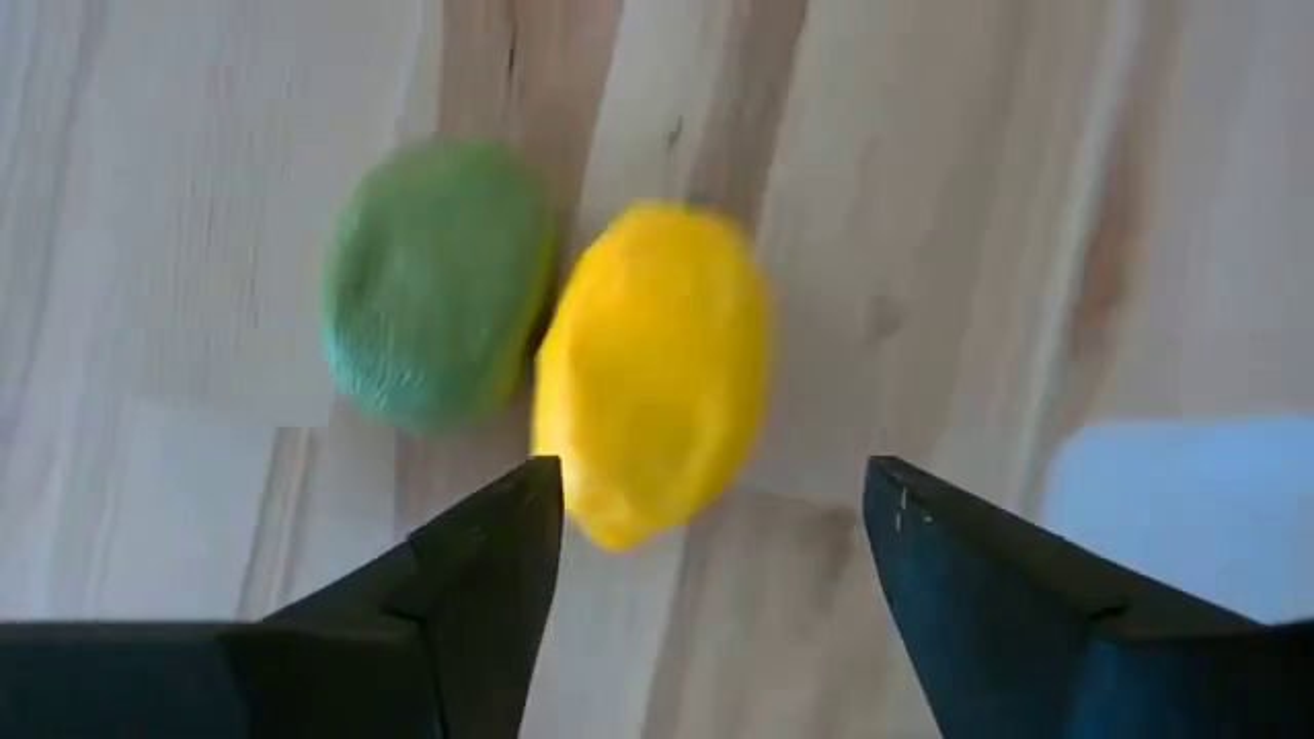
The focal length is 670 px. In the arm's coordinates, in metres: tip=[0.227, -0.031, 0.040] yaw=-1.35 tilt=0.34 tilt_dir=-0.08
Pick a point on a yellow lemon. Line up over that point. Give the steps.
Yellow lemon: pixel (655, 370)
Where the gripper would land: (706, 474)
Gap right in the picture: about -0.010 m
Gap up in the picture: about 0.020 m
Picture right, in the arm's axes = (cos(yaw), sin(yaw)) = (cos(-1.35), sin(-1.35)) = (0.219, -0.976)
Picture up, in the arm's axes = (-sin(yaw), cos(yaw)) = (0.976, 0.219)
Move = gap right * picture right + gap up * picture up = -0.010 * (0.219, -0.976) + 0.020 * (0.976, 0.219) = (0.017, 0.014) m
New position = tip + move = (0.227, -0.031) + (0.017, 0.014) = (0.244, -0.017) m
Distance to move = sqrt(0.017^2 + 0.014^2) = 0.022 m
Lined up already (within 0.02 m)? 0.022 >= 0.02, so no
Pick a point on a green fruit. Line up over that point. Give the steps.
Green fruit: pixel (438, 278)
Where the gripper would land: (706, 474)
Gap right in the picture: about -0.049 m
Gap up in the picture: about 0.037 m
Picture right, in the arm's axes = (cos(yaw), sin(yaw)) = (cos(-1.35), sin(-1.35)) = (0.219, -0.976)
Picture up, in the arm's axes = (-sin(yaw), cos(yaw)) = (0.976, 0.219)
Move = gap right * picture right + gap up * picture up = -0.049 * (0.219, -0.976) + 0.037 * (0.976, 0.219) = (0.025, 0.056) m
New position = tip + move = (0.227, -0.031) + (0.025, 0.056) = (0.252, 0.025) m
Distance to move = sqrt(0.025^2 + 0.056^2) = 0.061 m
Lined up already (within 0.02 m)? 0.061 >= 0.02, so no
